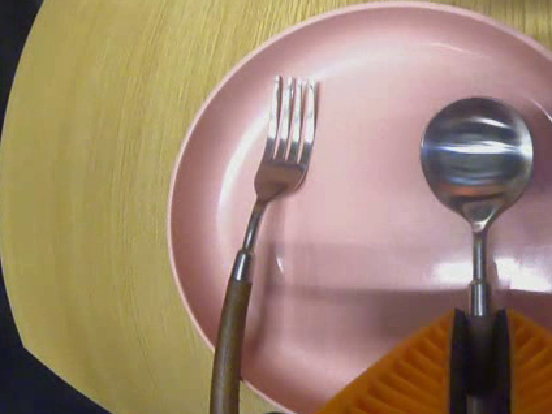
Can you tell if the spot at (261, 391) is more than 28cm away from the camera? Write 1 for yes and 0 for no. 0
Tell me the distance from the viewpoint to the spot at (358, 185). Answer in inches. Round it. Approx. 8in
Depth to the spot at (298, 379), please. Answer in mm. Approx. 196mm
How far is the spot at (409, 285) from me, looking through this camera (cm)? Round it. Approx. 18cm
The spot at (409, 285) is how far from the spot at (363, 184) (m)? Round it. Approx. 0.06m
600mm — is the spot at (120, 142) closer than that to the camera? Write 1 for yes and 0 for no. 1
